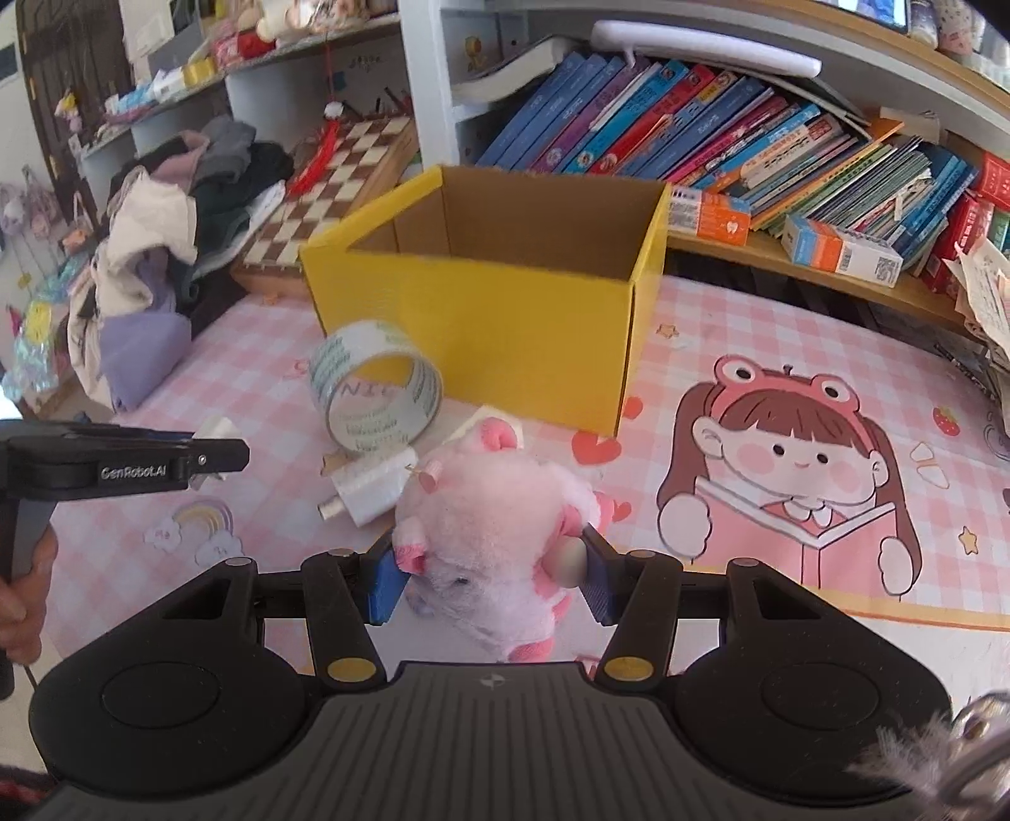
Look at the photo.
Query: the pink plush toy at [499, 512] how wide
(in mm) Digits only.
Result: 50
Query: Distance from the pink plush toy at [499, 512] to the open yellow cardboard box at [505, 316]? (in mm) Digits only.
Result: 188
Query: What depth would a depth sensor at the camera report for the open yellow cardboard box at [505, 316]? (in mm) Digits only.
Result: 278
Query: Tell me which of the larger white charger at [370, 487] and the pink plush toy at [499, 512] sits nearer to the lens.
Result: pink plush toy
